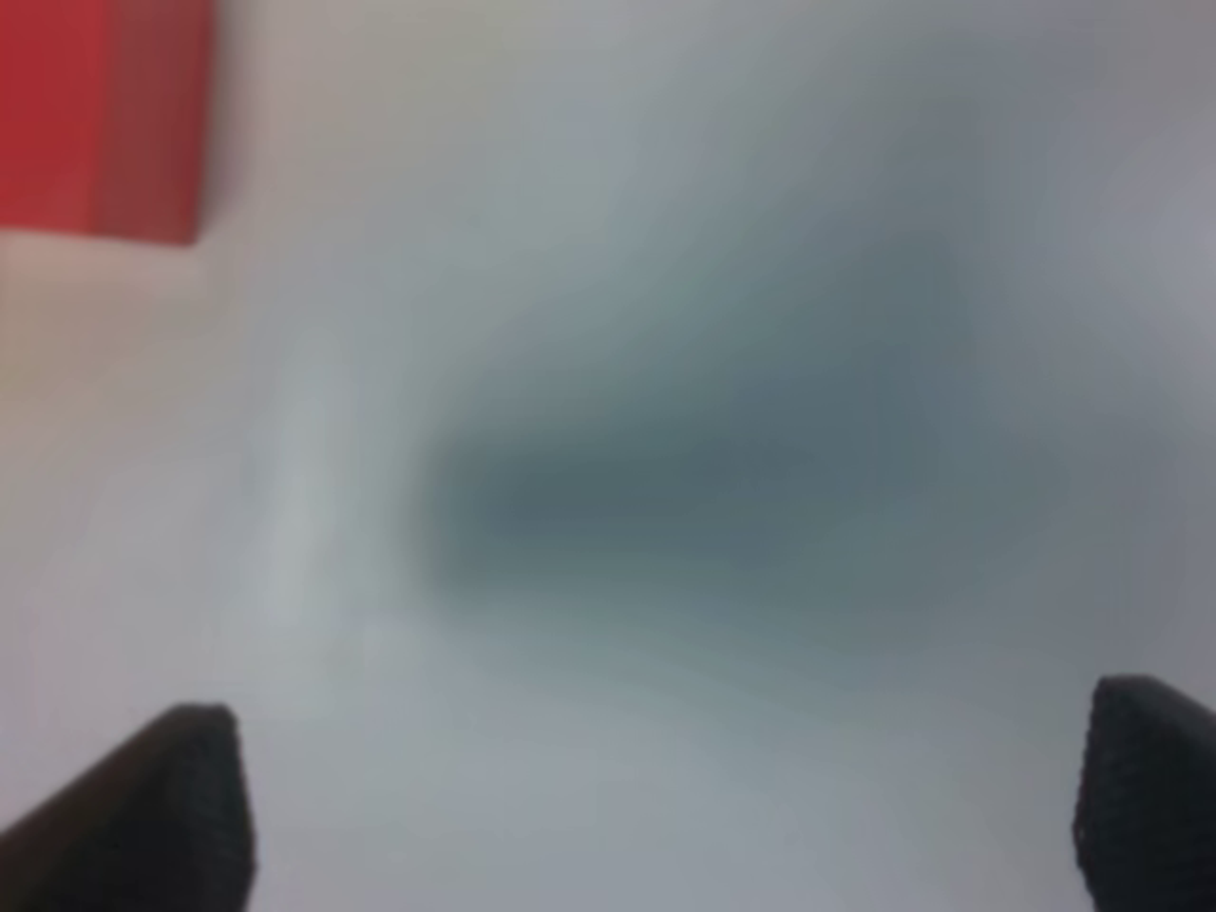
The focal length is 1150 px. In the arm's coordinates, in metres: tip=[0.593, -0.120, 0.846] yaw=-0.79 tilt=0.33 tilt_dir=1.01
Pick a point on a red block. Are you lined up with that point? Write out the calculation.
Red block: pixel (137, 90)
Spot straight below the gripper: (647, 594)
Gap right in the picture ≈ -0.076 m
Gap up in the picture ≈ 0.080 m
Picture right, in the arm's axes = (cos(yaw), sin(yaw)) = (cos(-0.79), sin(-0.79)) = (0.704, -0.710)
Picture up, in the arm's axes = (-sin(yaw), cos(yaw)) = (0.710, 0.704)
Move = gap right × picture right + gap up × picture up = -0.076 × (0.704, -0.710) + 0.080 × (0.710, 0.704) = (0.003, 0.110) m
Goal = tip + move = (0.593, -0.120) + (0.003, 0.110) = (0.596, -0.010) m
Length of the move = √(0.003² + 0.110²) = 0.110 m
Lined up (within 0.02 m)? 0.110 ≥ 0.02, so no
